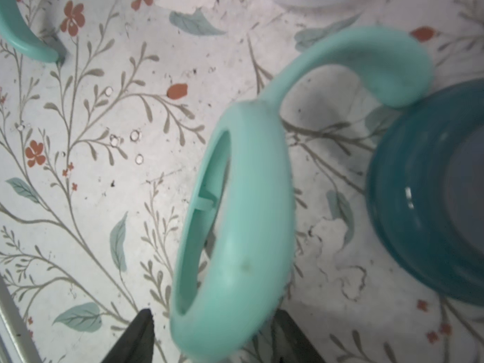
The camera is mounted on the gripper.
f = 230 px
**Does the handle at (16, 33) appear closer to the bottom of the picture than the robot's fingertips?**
no

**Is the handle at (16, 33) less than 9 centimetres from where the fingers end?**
no

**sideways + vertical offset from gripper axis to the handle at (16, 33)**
left by 10.3 centimetres, up by 10.2 centimetres

